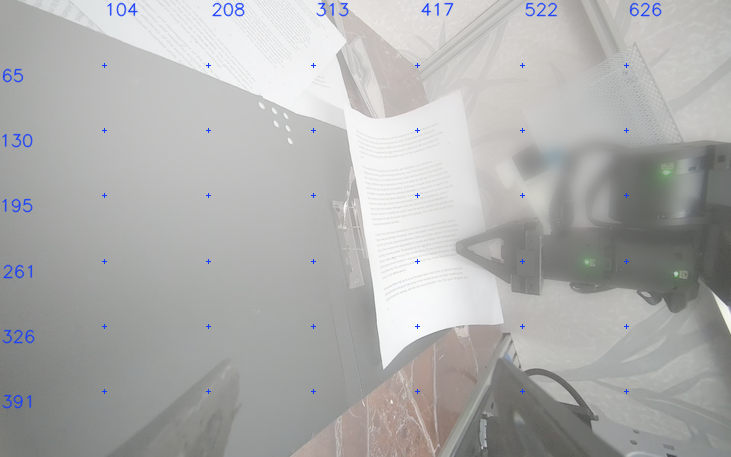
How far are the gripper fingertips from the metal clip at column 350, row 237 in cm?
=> Distance is 22.5 cm.
